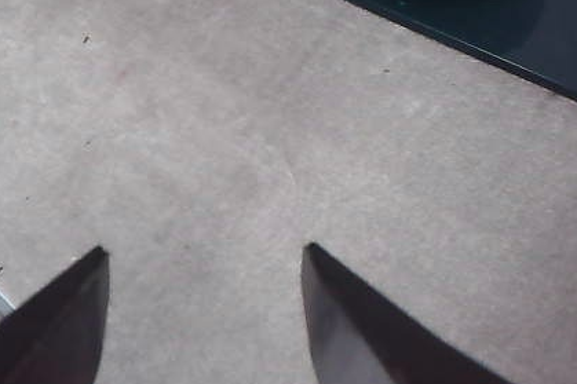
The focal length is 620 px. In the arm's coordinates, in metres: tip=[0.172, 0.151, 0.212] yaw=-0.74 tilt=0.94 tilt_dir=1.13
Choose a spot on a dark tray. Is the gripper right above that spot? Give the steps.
Dark tray: pixel (547, 18)
Spot straight below the gripper: (358, 382)
Gap right in the picture ≈ 0.115 m
Gap up in the picture ≈ 0.168 m
Picture right, in the arm's axes = (cos(yaw), sin(yaw)) = (cos(-0.74), sin(-0.74)) = (0.738, -0.674)
Picture up, in the arm's axes = (-sin(yaw), cos(yaw)) = (0.674, 0.738)
Move = gap right · picture right + gap up · picture up = 0.115 · (0.738, -0.674) + 0.168 · (0.674, 0.738) = (0.198, 0.046) m
Target = tip + move = (0.172, 0.151) + (0.198, 0.046) = (0.370, 0.197) m
Length of the move = √(0.198² + 0.046²) = 0.203 m
Lined up (within 0.02 m)? 0.203 ≥ 0.02, so no
